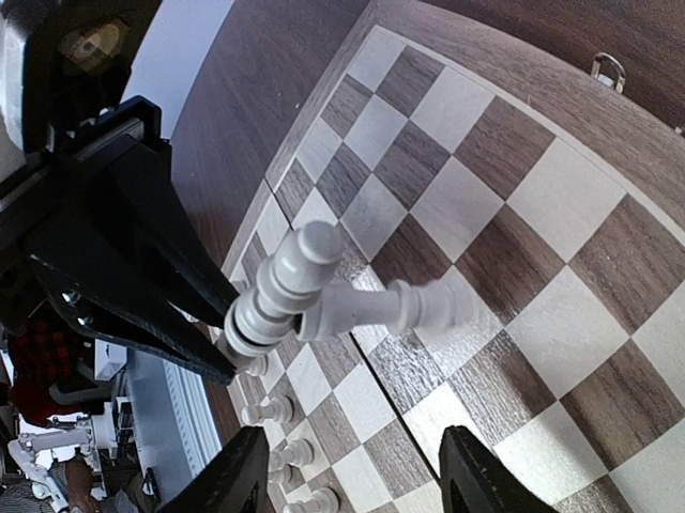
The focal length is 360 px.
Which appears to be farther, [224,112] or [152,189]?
[224,112]

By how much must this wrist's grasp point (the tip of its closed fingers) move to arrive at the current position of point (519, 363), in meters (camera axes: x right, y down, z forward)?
(0.054, -0.019, 0.014)

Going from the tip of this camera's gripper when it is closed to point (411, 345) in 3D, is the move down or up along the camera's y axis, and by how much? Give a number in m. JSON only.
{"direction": "up", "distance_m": 0.018}

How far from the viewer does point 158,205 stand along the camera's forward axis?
109 millimetres

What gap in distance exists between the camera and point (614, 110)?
8.7 cm

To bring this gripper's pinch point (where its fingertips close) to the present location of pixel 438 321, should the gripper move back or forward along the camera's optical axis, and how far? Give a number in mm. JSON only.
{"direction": "forward", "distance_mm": 39}

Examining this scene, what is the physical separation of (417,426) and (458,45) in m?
0.160

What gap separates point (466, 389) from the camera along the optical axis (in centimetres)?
11.9

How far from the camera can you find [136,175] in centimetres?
10.7

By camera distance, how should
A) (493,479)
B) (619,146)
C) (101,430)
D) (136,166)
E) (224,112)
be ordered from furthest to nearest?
(101,430), (224,112), (136,166), (619,146), (493,479)

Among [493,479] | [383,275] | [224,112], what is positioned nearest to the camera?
[493,479]

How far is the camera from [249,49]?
1.201ft

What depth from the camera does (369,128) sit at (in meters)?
0.169

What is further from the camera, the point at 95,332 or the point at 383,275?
the point at 383,275

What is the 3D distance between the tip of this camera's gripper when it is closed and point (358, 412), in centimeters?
6.6

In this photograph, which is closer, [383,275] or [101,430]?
[383,275]

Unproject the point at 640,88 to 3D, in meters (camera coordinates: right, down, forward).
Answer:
(0.111, -0.063, 0.097)

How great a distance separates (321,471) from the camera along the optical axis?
0.170m

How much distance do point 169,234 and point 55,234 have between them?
3.8 centimetres

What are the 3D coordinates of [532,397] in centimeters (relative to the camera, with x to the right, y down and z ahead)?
(5.9, 4.6, 10.1)

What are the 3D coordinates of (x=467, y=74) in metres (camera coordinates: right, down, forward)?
(0.048, -0.073, 0.130)

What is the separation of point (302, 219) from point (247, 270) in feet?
0.226

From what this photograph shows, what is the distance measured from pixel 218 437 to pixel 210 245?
8.02 inches

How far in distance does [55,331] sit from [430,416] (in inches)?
59.36

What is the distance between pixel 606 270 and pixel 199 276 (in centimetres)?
12.7

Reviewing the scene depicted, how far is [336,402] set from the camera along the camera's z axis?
0.166 metres

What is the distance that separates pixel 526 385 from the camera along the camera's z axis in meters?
0.103
